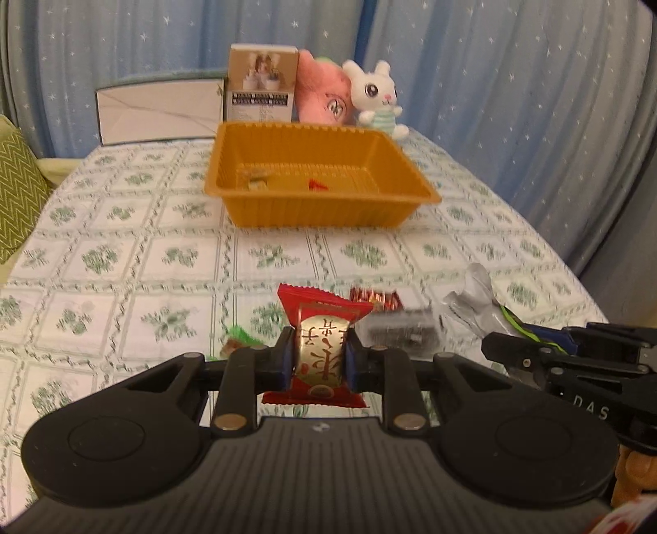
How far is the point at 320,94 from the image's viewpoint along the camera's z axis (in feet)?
1.841

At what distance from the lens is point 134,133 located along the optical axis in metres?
0.485

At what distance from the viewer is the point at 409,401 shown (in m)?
0.068

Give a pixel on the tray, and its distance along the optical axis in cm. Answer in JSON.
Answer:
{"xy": [312, 207], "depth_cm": 33.2}

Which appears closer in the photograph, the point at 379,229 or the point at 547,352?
the point at 547,352

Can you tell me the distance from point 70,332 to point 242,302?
172mm

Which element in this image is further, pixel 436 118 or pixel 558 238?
pixel 558 238

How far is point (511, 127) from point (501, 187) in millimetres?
243

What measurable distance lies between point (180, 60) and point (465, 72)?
2.770ft

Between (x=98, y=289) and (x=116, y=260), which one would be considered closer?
(x=98, y=289)

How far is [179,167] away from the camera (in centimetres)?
43.7

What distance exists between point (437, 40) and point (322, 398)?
0.923m

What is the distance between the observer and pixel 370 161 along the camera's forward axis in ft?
1.602

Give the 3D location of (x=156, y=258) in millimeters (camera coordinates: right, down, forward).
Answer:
(-173, -2, 291)

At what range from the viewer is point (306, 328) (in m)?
0.135

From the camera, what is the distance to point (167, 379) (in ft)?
0.266

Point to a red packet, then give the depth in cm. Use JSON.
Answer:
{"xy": [322, 349], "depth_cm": 13.0}

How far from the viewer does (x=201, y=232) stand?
0.333 metres

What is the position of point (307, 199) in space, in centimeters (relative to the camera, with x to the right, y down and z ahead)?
(-1.4, -6.3, 32.0)
